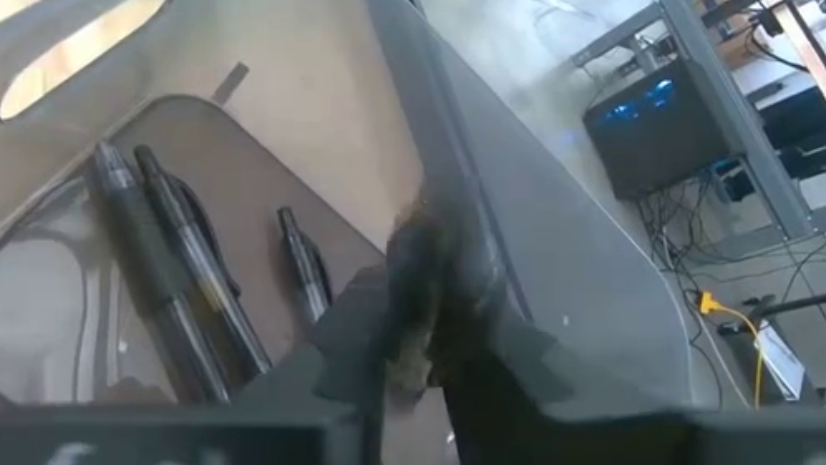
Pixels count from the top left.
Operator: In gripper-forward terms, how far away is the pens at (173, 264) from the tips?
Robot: Roughly 5.0 centimetres.
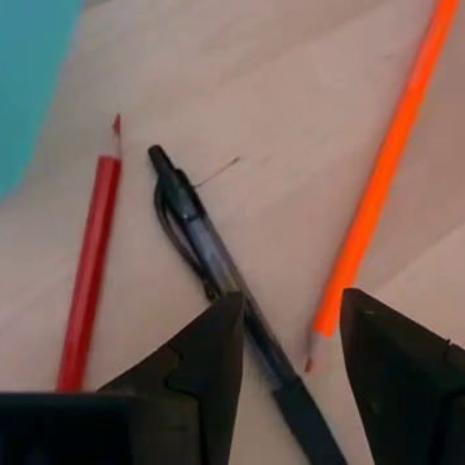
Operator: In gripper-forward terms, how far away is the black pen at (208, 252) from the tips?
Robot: Roughly 3.2 centimetres.
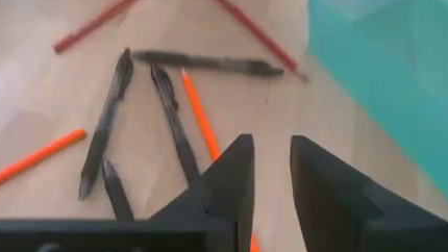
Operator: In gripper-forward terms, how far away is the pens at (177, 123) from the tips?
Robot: Roughly 15.6 centimetres.
